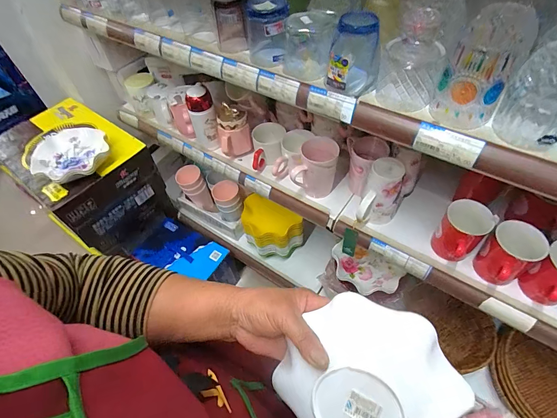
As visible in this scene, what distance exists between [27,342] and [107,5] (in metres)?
0.778

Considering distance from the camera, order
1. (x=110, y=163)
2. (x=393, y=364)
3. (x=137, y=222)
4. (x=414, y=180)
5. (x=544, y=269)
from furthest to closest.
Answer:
(x=137, y=222) > (x=110, y=163) > (x=414, y=180) > (x=544, y=269) > (x=393, y=364)

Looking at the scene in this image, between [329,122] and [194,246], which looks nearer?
[329,122]

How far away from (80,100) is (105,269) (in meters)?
0.896

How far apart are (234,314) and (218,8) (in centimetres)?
48.6

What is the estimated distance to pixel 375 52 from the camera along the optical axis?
0.452 m

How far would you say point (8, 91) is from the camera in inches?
53.50

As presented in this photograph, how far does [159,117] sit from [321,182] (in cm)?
51.4

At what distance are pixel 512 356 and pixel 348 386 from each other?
680 millimetres

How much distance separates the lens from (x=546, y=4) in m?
0.439

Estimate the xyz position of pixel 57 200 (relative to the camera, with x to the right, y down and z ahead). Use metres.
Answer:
(-0.527, -0.020, 0.752)

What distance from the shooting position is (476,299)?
1.929 feet

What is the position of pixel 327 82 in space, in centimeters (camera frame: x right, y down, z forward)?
(7.5, -19.4, 48.3)

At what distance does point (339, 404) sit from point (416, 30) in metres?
0.431

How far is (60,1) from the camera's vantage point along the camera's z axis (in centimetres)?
74.5

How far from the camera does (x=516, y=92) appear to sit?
1.213 feet

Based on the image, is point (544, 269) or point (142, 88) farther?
point (142, 88)

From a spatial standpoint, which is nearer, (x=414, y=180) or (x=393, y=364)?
(x=393, y=364)

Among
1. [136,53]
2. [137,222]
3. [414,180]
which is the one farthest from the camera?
[137,222]

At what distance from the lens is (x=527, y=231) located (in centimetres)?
52.7

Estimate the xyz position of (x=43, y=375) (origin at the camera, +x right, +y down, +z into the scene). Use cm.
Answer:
(-12.9, 9.1, 17.4)

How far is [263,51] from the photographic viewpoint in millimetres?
575

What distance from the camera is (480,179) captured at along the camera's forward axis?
2.203 feet
